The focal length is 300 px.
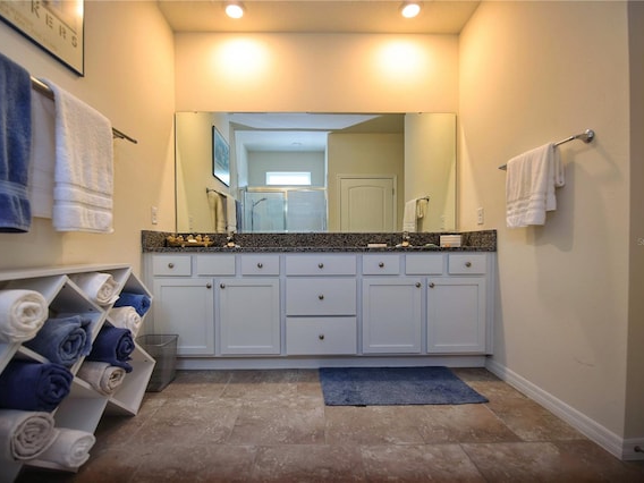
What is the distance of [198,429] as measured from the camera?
4.43 ft

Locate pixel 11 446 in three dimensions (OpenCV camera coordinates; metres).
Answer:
(-0.85, 0.56, 0.79)

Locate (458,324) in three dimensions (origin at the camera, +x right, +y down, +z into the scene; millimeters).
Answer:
(927, 569, 2043)

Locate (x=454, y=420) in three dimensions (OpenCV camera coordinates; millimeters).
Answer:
(635, 863, 1447)

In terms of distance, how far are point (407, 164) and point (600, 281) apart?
5.00 ft

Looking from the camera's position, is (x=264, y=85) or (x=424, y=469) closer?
(x=424, y=469)

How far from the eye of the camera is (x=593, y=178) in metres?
1.30

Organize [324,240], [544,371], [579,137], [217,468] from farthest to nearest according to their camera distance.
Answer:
[324,240]
[544,371]
[579,137]
[217,468]

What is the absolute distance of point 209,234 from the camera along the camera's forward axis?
92.4 inches

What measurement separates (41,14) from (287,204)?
1641 millimetres

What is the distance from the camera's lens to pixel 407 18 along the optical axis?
224 centimetres

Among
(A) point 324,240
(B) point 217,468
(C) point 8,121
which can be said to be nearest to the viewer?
(C) point 8,121

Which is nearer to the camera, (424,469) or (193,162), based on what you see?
(424,469)

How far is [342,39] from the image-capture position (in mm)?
2375

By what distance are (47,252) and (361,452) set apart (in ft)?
4.99

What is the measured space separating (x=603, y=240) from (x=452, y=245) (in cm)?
103

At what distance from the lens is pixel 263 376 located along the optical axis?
1910 millimetres

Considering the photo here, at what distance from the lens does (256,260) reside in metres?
1.97

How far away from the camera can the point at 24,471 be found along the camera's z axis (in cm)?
106

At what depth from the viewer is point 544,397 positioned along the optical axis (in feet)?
5.16

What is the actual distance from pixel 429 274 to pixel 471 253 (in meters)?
0.32

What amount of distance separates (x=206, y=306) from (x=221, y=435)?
2.77ft

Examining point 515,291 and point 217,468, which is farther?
point 515,291
